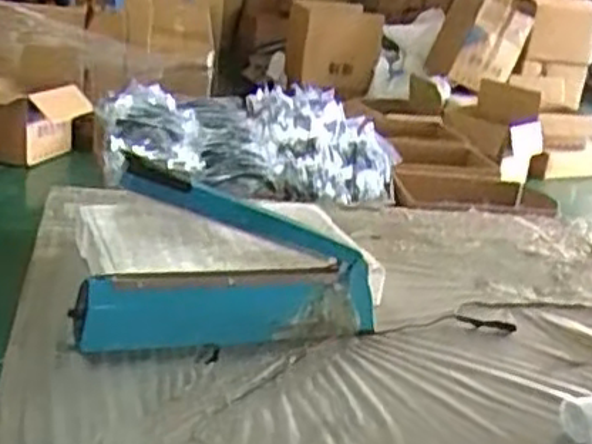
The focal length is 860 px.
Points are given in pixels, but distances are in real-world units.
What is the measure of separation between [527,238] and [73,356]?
34.95 inches

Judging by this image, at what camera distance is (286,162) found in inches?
92.76

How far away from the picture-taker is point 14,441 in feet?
2.878

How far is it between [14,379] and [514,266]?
83.2 cm

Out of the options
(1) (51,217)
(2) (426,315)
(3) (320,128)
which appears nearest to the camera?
(2) (426,315)

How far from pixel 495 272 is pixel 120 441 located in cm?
73.4

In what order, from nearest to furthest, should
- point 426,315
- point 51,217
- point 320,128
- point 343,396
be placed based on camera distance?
1. point 343,396
2. point 426,315
3. point 51,217
4. point 320,128

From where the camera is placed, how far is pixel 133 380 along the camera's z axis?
99.7cm

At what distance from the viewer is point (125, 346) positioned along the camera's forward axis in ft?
3.486

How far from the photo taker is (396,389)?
41.68 inches

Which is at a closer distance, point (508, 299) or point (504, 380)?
point (504, 380)

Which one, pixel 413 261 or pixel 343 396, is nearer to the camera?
pixel 343 396

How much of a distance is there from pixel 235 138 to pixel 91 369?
1695 millimetres

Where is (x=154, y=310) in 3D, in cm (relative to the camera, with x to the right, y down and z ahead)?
(-17.5, 11.0, 106.3)

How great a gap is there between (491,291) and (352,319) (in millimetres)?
297

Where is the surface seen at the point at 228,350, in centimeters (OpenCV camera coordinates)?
(-8.4, 16.0, 107.0)

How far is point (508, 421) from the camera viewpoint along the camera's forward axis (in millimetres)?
1008

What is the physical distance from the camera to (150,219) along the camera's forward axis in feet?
4.182

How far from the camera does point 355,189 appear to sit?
234.9cm

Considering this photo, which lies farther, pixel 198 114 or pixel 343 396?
pixel 198 114

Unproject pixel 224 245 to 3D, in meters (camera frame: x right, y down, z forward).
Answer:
(-0.105, 0.034, 1.263)

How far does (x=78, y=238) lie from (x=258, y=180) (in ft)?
3.395

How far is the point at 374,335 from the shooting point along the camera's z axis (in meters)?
1.162
